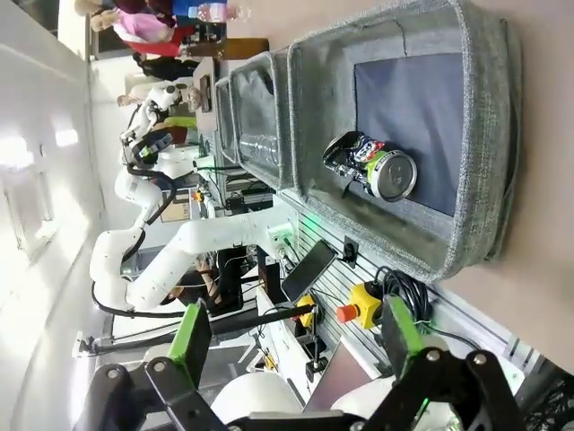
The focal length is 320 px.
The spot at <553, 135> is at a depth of 0.18 metres.
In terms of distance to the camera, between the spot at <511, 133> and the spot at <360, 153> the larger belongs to the spot at <360, 153>.
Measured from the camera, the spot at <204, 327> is 0.15 metres away.
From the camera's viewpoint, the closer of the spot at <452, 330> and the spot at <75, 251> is the spot at <452, 330>.
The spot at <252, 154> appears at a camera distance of 0.71 metres.
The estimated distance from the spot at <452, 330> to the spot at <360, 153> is 0.35 metres.
